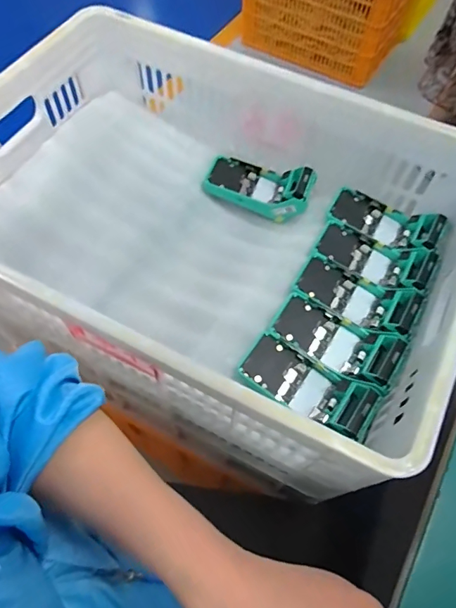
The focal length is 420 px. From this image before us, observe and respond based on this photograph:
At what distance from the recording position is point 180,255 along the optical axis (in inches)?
26.01

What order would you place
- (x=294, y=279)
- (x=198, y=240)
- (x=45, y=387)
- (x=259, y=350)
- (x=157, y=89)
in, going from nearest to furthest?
1. (x=45, y=387)
2. (x=259, y=350)
3. (x=294, y=279)
4. (x=198, y=240)
5. (x=157, y=89)

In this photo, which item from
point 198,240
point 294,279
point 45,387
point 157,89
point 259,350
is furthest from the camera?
point 157,89

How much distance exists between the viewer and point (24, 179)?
2.145ft

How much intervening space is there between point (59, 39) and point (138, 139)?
0.170 meters

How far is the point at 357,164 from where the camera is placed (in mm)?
666

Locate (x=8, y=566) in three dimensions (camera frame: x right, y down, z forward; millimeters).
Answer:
(-124, 149, 221)

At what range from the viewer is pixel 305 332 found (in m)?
0.566

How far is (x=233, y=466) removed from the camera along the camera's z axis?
2.301 feet

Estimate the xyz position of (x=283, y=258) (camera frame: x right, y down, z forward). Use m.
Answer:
(0.084, -0.067, 0.645)

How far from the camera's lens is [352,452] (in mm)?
343

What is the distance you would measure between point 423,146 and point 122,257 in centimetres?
45.0

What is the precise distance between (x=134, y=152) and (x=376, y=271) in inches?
17.47

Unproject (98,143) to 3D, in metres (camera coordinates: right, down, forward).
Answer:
(-0.215, -0.262, 0.716)

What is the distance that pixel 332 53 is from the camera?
2080 mm

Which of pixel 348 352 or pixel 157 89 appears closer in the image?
pixel 348 352

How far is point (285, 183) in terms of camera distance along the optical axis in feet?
2.362

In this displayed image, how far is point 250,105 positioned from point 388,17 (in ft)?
5.267

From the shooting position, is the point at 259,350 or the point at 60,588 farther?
the point at 259,350

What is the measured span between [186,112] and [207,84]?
2.66 inches

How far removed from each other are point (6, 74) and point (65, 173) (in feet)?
0.469

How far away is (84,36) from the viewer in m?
0.675

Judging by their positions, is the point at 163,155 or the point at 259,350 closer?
the point at 259,350
